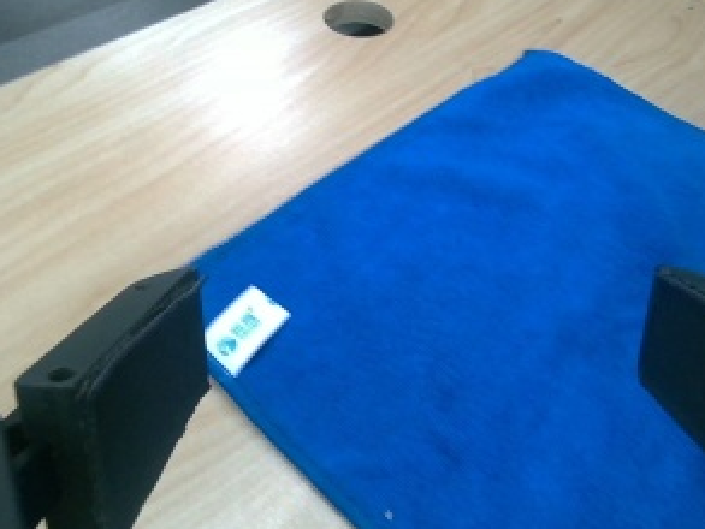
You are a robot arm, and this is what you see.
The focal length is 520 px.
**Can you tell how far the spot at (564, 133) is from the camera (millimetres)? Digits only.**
298

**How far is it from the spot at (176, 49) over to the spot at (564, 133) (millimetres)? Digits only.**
246

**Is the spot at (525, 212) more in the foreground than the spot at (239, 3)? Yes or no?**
Yes.

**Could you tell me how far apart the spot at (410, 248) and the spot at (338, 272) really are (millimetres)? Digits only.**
37

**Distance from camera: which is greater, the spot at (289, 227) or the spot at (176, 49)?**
spot at (176, 49)

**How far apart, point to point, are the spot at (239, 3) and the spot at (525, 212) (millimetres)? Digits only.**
257

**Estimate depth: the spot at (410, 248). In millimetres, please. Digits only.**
245

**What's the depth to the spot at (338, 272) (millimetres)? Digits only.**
236

